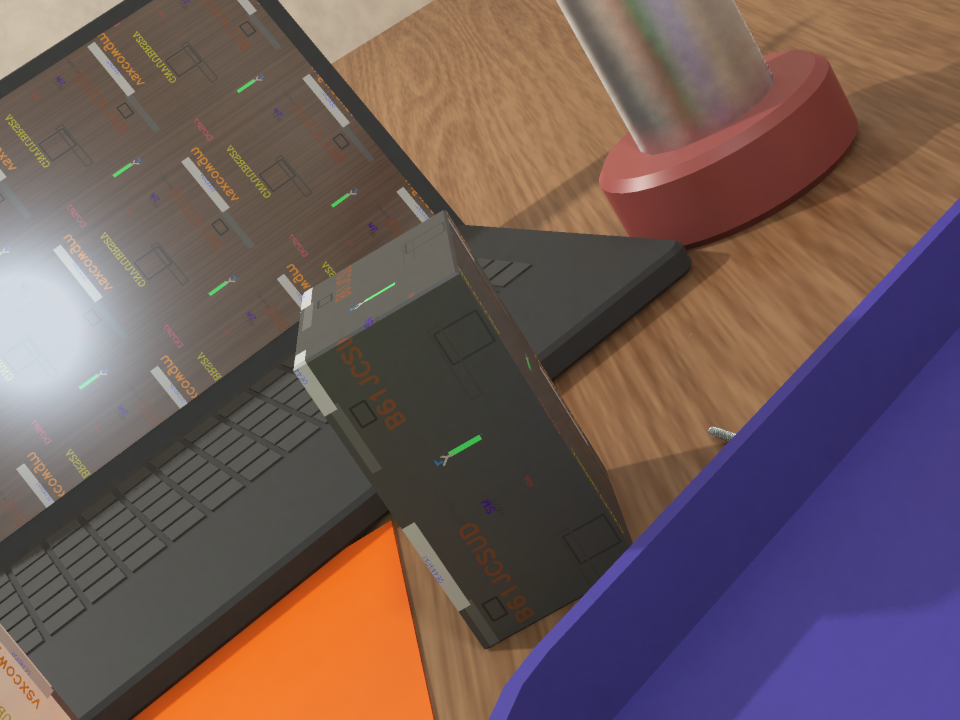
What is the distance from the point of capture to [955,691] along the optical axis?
1.003 feet

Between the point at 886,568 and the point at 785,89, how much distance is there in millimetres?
282

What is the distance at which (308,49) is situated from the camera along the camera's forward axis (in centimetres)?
77.2

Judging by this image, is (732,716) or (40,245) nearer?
(732,716)

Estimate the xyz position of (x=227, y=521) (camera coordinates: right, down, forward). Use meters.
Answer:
(-0.096, 0.062, 0.581)

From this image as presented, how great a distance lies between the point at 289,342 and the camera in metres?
0.734

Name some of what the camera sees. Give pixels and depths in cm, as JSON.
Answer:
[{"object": "box", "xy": [460, 430], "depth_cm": 40.0}]

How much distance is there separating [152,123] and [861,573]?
49.5 centimetres

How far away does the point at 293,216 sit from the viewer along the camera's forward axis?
74.9 centimetres

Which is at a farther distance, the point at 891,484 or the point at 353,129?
the point at 353,129

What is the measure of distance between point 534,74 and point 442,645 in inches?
25.99

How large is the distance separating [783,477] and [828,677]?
2.82 inches

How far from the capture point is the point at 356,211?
0.755 meters

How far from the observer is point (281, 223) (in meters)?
0.747

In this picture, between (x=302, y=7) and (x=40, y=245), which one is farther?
(x=302, y=7)

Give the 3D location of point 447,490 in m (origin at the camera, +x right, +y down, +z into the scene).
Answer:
(-0.009, 0.035, 0.406)

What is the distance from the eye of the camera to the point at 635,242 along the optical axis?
60.1 cm

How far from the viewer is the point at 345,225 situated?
75.2 cm
